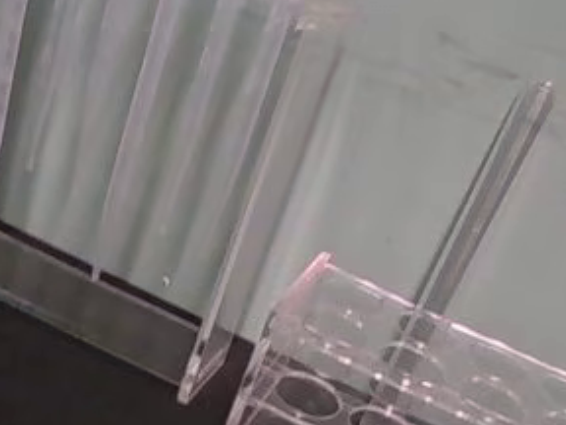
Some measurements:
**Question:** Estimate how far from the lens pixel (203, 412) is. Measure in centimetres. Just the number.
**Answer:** 34.3

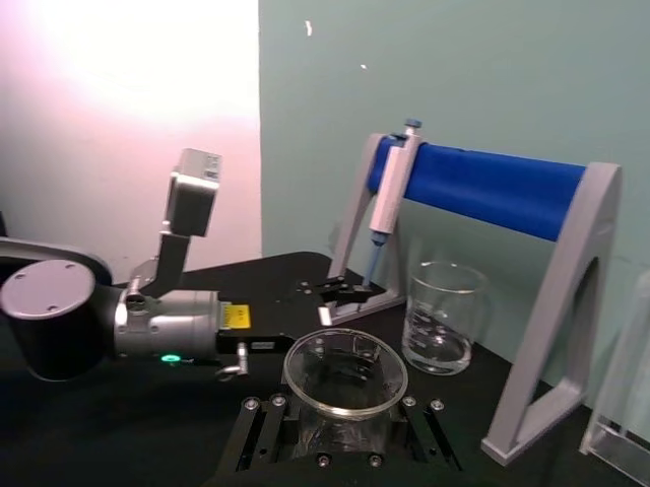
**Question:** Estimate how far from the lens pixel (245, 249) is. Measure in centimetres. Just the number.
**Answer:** 112.7

